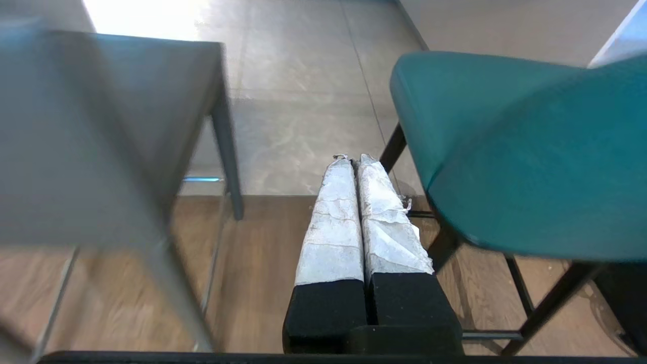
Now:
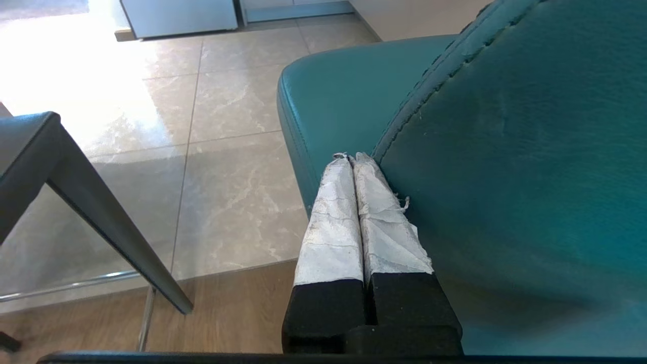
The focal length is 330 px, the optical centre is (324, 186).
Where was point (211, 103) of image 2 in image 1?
[258, 57]
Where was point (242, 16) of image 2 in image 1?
out of view
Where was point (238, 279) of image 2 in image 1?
[279, 202]
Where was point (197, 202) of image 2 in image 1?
[246, 139]
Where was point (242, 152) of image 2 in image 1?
[285, 105]
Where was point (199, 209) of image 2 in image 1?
[247, 145]
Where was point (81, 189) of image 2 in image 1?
[219, 99]
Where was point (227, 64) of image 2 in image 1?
[273, 25]
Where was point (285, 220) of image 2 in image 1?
[320, 165]
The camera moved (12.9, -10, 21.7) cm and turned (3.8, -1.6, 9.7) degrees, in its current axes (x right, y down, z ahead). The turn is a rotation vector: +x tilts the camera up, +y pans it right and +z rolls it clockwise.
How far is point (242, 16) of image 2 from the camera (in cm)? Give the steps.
Same point in image 1: out of view, so can't triangulate
Depth by eye ≈ 206.4 cm
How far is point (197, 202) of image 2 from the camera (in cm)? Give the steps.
Same point in image 1: (246, 139)
Lens distortion: small
Without the rotation = (246, 139) rotated by (-3.8, 1.6, -9.7) degrees = (251, 174)
Parallax in x = 251 - 197 = 54 px
Pixels from centre = 251 - 324 = -73 px
Depth = (focal length · move right - pixels from centre · move ahead) / parallax = (330 · 12.9 - (-73) · 21.7) / 54 = (4257 - (-1584.1)) / 54 = 5841.1 / 54 = 108.2 cm
